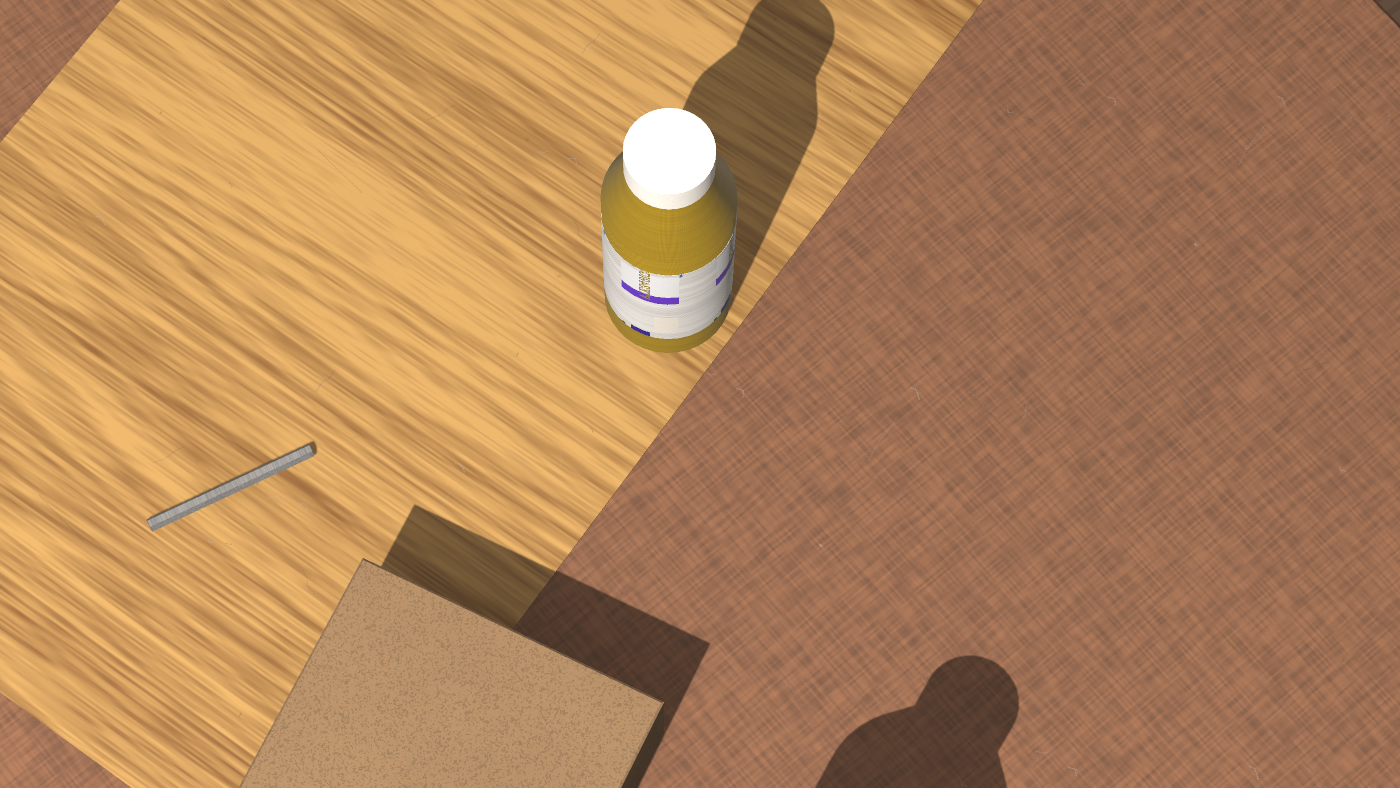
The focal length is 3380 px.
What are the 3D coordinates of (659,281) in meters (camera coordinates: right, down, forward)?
(-0.014, -0.038, 1.133)

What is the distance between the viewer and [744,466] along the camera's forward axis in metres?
1.19

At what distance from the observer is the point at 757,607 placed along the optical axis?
117.2 centimetres

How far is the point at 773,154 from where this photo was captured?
4.021 feet

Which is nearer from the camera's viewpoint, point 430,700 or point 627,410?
point 430,700

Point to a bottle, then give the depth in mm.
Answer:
(668, 233), 1104 mm

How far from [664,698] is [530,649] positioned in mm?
67

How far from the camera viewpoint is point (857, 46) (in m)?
1.24

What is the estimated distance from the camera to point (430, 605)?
1119mm

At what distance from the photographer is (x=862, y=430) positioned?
3.915 ft

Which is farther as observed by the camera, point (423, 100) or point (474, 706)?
point (423, 100)

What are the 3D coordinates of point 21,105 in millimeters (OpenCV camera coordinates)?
(-247, -105, 1229)

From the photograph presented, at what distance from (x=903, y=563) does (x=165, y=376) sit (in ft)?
0.88

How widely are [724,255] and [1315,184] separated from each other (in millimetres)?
234

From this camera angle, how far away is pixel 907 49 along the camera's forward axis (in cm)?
124.0

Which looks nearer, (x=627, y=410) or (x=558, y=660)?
(x=558, y=660)

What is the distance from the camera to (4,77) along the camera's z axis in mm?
1233
